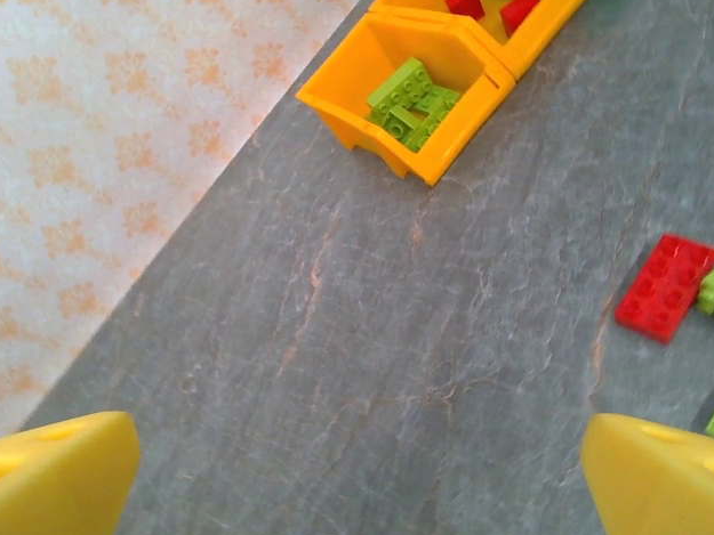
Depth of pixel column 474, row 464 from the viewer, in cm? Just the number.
30.3
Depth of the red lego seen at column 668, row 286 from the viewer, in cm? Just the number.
27.4
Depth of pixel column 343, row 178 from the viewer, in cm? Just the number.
49.6
